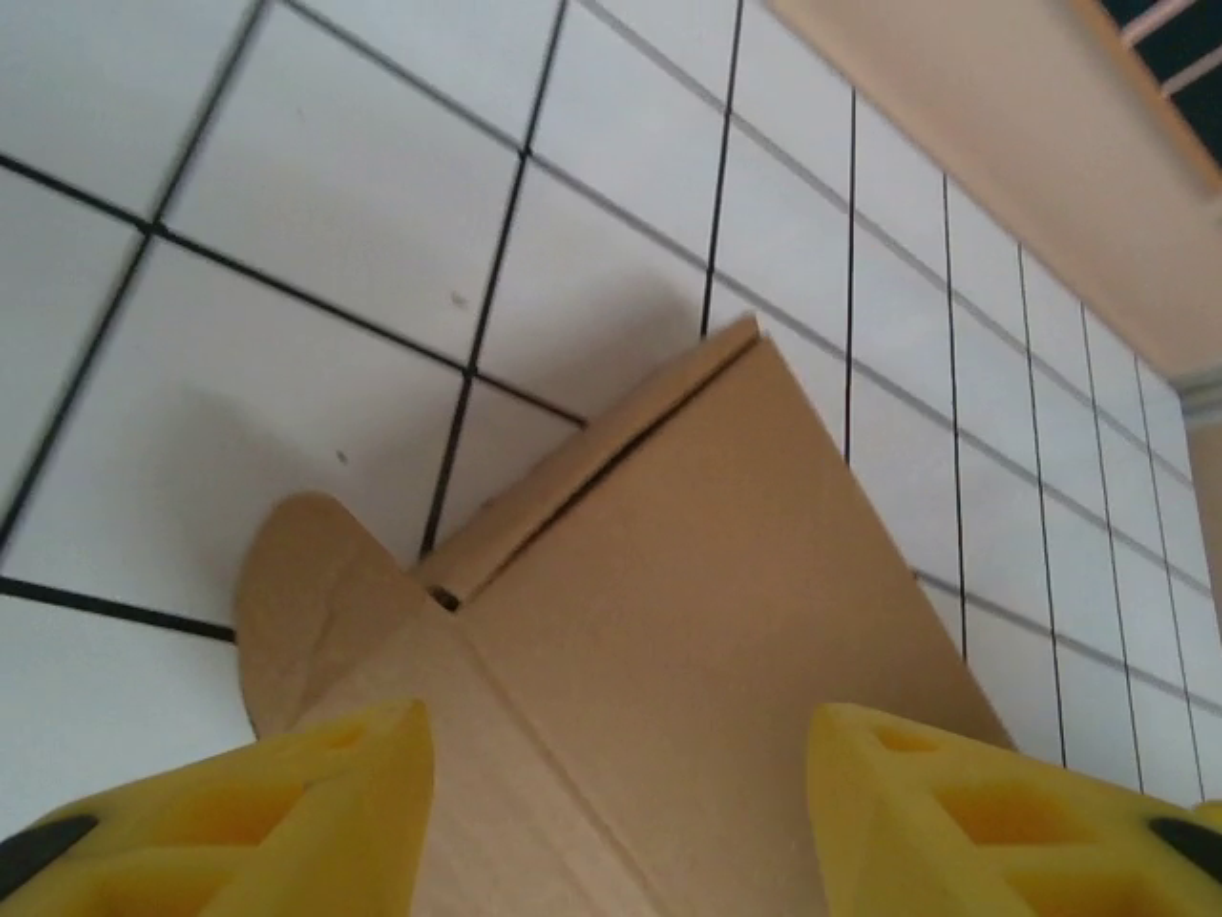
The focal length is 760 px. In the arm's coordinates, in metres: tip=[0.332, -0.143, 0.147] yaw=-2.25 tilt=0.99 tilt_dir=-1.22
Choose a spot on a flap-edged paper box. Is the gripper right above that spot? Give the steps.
Flap-edged paper box: at (690, 581)
Going straight down, the gripper lands at: (290, 730)
Offset right in the picture ≈ 0.096 m
Offset up in the picture ≈ 0.042 m
Picture right, in the arm's axes = (cos(yaw), sin(yaw)) = (cos(-2.25), sin(-2.25)) = (-0.628, -0.778)
Picture up, in the arm's axes = (-sin(yaw), cos(yaw)) = (0.778, -0.628)
Move = offset right · picture right + offset up · picture up = 0.096 · (-0.628, -0.778) + 0.042 · (0.778, -0.628) = (-0.028, -0.101) m
Goal = tip + move = (0.332, -0.143) + (-0.028, -0.101) = (0.304, -0.244) m
Length of the move = √((-0.028)² + (-0.101)²) = 0.105 m
Lined up (within 0.02 m)? 0.105 ≥ 0.02, so no
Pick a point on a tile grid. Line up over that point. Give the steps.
Tile grid: at (149, 228)
Going straight down, the gripper lands at: (290, 730)
Offset right in the picture ≈ -0.056 m
Offset up in the picture ≈ 0.130 m
Picture right, in the arm's axes = (cos(yaw), sin(yaw)) = (cos(-2.25), sin(-2.25)) = (-0.628, -0.778)
Picture up, in the arm's axes = (-sin(yaw), cos(yaw)) = (0.778, -0.628)
Move = offset right · picture right + offset up · picture up = -0.056 · (-0.628, -0.778) + 0.130 · (0.778, -0.628) = (0.136, -0.038) m
Goal = tip + move = (0.332, -0.143) + (0.136, -0.038) = (0.468, -0.181) m
Length of the move = √(0.136² + (-0.038)²) = 0.141 m
Already lined up (within 0.02 m)? 0.141 ≥ 0.02, so no
